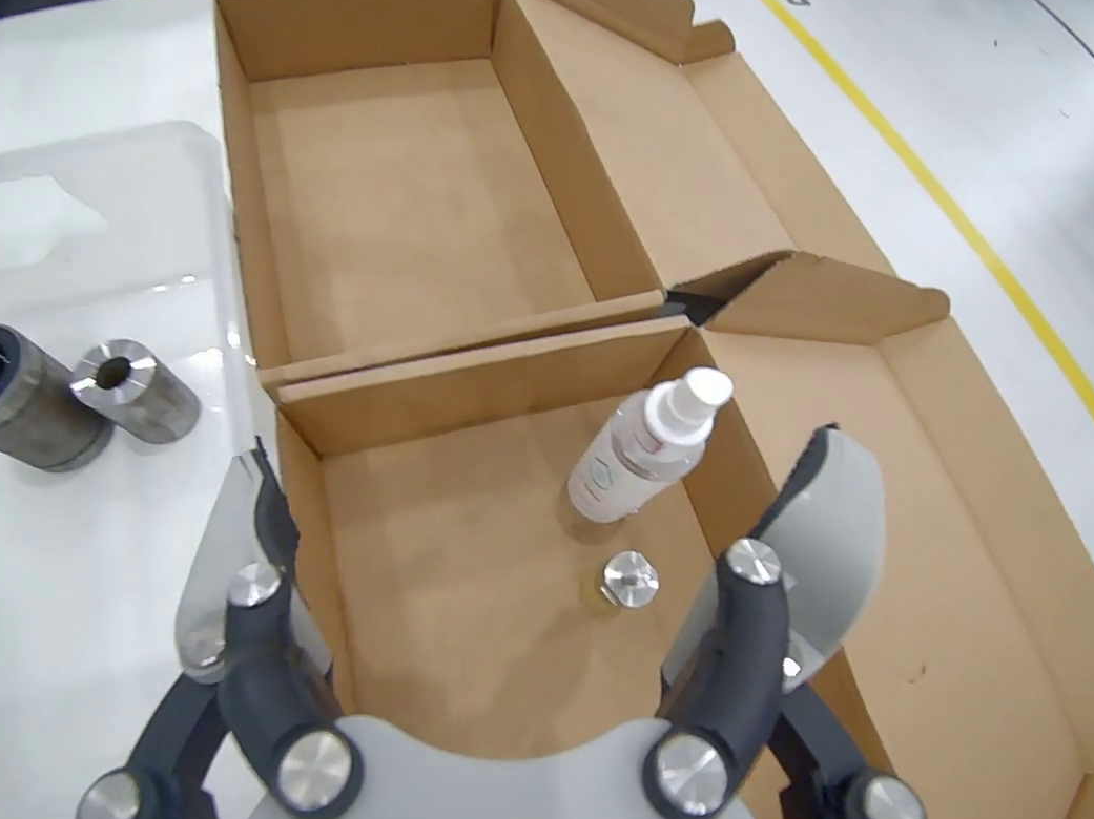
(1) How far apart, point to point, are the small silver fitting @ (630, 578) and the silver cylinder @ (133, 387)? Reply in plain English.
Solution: Straight-line distance, the small silver fitting @ (630, 578) to the silver cylinder @ (133, 387): 25 centimeters.
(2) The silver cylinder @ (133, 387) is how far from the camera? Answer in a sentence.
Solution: The silver cylinder @ (133, 387) has a depth from the camera of 24 centimeters.
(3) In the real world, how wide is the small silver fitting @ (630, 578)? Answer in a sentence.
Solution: Side to side, the width of the small silver fitting @ (630, 578) is about 3 centimeters.
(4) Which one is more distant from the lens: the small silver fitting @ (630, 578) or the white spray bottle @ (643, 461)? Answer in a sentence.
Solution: Given the small silver fitting @ (630, 578) and the white spray bottle @ (643, 461), the farther one from the lens is the small silver fitting.
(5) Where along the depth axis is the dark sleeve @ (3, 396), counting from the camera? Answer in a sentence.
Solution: In camera coordinates, the dark sleeve @ (3, 396) has a depth of 21 centimeters.
